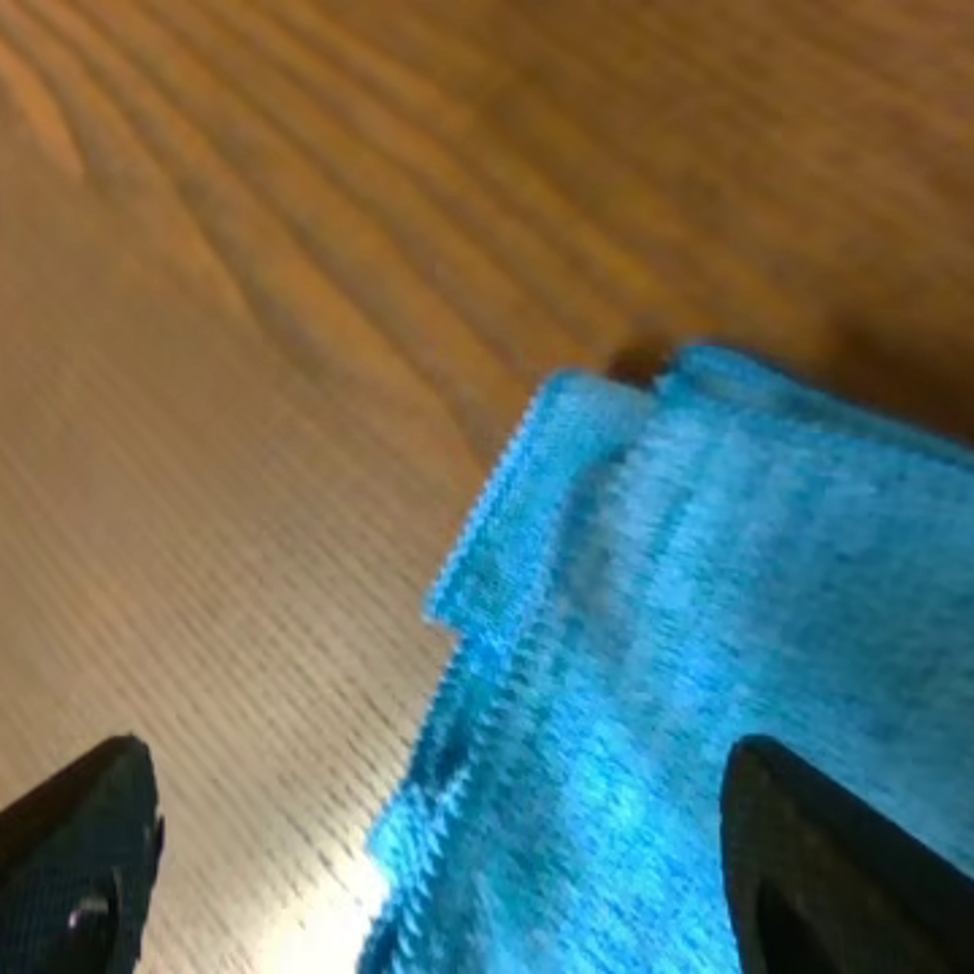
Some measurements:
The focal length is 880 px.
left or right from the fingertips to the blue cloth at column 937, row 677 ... Right.
